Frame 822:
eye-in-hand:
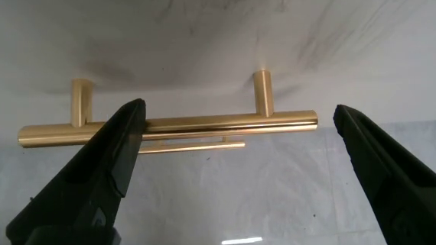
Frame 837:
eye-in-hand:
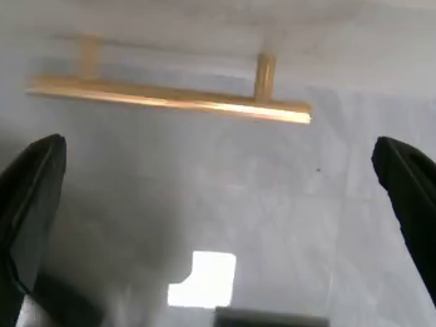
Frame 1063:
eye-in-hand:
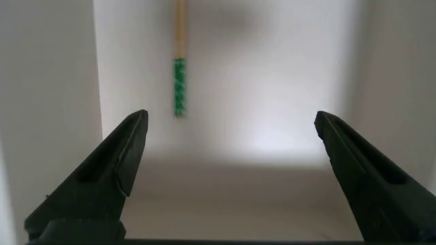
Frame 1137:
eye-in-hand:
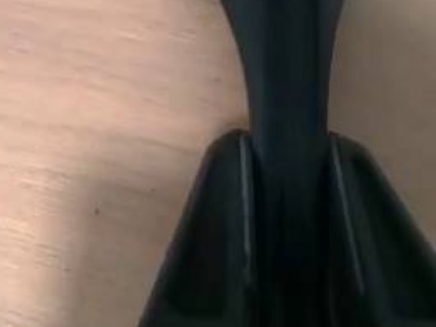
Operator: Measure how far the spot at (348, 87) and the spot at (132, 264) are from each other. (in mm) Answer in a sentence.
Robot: It's about 67 millimeters.
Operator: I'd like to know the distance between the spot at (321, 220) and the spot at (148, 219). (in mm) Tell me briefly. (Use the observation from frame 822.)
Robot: 359 millimeters or so.
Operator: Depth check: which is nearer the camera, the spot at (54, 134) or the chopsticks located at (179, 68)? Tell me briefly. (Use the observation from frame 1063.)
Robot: The spot at (54, 134), it seems.
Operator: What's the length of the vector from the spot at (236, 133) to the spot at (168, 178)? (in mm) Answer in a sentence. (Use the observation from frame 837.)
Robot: The distance is about 127 millimeters.
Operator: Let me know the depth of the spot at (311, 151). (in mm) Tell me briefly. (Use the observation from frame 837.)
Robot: Somewhere near 656 millimeters.
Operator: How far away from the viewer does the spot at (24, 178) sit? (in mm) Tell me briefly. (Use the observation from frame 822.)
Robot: Maybe 517 millimeters.
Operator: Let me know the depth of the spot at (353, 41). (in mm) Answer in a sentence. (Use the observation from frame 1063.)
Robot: It's about 267 millimeters away.
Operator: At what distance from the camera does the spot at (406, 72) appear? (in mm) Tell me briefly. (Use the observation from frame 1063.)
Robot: 186 millimeters, roughly.
